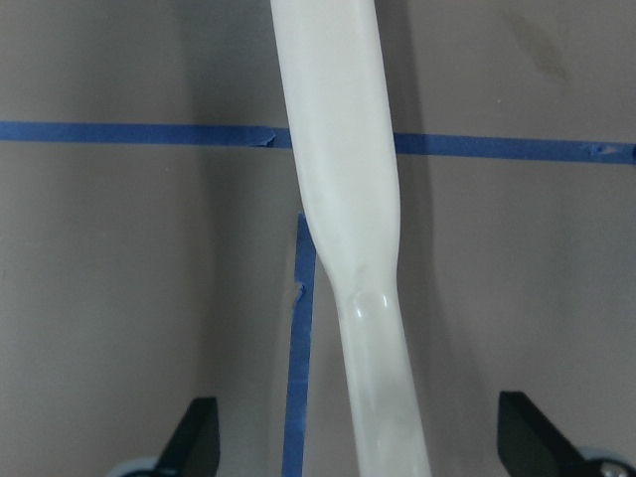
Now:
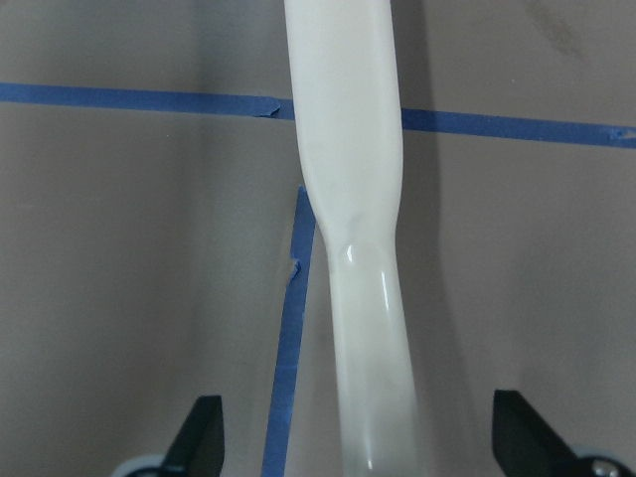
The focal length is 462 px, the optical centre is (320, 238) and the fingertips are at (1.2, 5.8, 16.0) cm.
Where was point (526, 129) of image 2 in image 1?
[511, 148]
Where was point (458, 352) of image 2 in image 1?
[455, 358]
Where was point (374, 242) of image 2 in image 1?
[379, 291]
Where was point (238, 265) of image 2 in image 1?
[246, 290]
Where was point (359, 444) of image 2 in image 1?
[375, 466]
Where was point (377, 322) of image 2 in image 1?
[385, 366]
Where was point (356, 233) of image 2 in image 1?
[362, 283]
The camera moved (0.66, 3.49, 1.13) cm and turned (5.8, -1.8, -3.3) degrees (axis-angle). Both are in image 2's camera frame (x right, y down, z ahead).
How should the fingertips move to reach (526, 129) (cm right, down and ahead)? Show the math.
Same point in image 1: (511, 148)
Lens distortion: small
Corrected for the turn = (511, 148) rotated by (-5.8, 1.8, 3.3) degrees = (529, 206)
Shift in y = 206 - 129 = 77 px
Pixels from centre = 206 - 238 = -32 px
Depth = (focal length · move down - pixels from centre · move ahead) / shift = (462 · 3.49 - (-32) · 1.13) / 77 = (1612.38 - (-36.16)) / 77 = 1648.54 / 77 = 21.4 cm
Right of the camera = (x - centre x) · depth / focal length = (526 - 320) · 21.4 / 462 = 9.5 cm
Down from the camera = (y - centre y) · depth / focal length = (129 - 238) · 21.4 / 462 = -5.0 cm
Offset = (right, down, depth) - fingertips = (9.5, -5.0, 21.4) - (1.2, 5.8, 16.0) = (8.3, -10.8, 5.4) cm
Between the fingers? no
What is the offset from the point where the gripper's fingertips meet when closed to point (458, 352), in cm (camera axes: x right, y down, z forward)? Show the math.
Same point in image 1: (455, 358)
Lens distortion: small
Corrected for the turn = (455, 358) rotated by (-5.8, 1.8, 3.3) degrees = (467, 419)
Shift in y = 419 - 352 = 67 px
Pixels from centre = 419 - 238 = 181 px
Depth = (focal length · move down - pixels from centre · move ahead) / shift = (462 · 3.49 - 181 · 1.13) / 67 = (1612.38 - 204.53) / 67 = 1407.85 / 67 = 21.0 cm
Right of the camera = (x - centre x) · depth / focal length = (458 - 320) · 21.0 / 462 = 6.3 cm
Down from the camera = (y - centre y) · depth / focal length = (352 - 238) · 21.0 / 462 = 5.2 cm
Offset = (right, down, depth) - fingertips = (6.3, 5.2, 21.0) - (1.2, 5.8, 16.0) = (5.1, -0.6, 5.0) cm
Between the fingers? no
